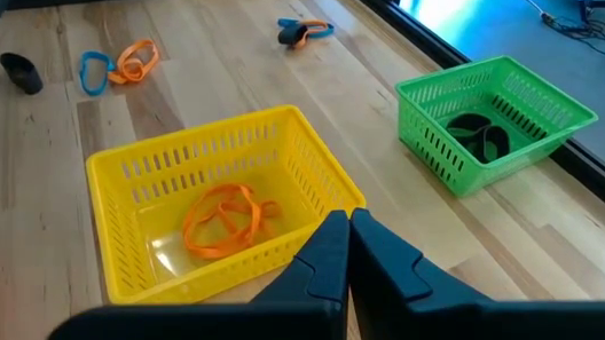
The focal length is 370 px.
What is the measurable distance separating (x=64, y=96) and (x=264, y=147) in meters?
0.220

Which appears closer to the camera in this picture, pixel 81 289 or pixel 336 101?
pixel 81 289

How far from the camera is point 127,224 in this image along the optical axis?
25.8cm

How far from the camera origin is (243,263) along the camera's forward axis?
220mm

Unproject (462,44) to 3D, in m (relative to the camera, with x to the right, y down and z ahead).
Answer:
(1.012, -0.799, 2.296)

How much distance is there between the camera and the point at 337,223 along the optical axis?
0.091 metres

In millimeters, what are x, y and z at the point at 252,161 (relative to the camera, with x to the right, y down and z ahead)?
(-41, -7, 310)

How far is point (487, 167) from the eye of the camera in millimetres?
271

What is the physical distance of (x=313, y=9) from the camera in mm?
537

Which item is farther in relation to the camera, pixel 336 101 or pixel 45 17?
pixel 45 17

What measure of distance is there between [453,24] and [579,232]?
8.282 ft

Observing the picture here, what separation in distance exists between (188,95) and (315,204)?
19.1 centimetres

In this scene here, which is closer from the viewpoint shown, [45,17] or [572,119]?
[572,119]

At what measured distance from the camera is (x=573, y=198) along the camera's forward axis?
0.327m

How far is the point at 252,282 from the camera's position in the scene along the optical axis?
0.256m

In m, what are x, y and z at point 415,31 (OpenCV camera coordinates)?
(0.152, -0.186, 0.489)

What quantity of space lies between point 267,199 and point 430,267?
0.237m

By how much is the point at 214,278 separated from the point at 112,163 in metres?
0.110

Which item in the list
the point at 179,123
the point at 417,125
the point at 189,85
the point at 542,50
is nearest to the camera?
the point at 417,125

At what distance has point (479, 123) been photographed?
1.194ft

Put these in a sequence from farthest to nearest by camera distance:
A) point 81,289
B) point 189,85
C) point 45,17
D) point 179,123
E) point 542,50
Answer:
1. point 542,50
2. point 45,17
3. point 189,85
4. point 179,123
5. point 81,289

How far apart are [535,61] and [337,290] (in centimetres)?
266.9

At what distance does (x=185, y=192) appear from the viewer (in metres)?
0.295
